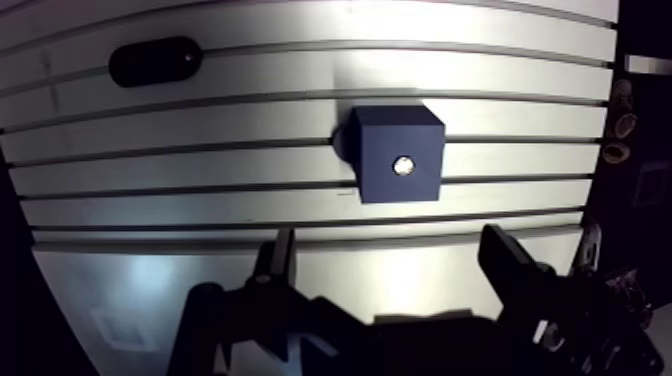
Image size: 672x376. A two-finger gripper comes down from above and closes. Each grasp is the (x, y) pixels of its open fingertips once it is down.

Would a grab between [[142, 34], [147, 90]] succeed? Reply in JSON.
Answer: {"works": true}

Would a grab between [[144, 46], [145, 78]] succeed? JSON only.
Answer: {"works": false, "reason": "too_narrow"}

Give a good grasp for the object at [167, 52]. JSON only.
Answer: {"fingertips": [[149, 29], [158, 92]]}

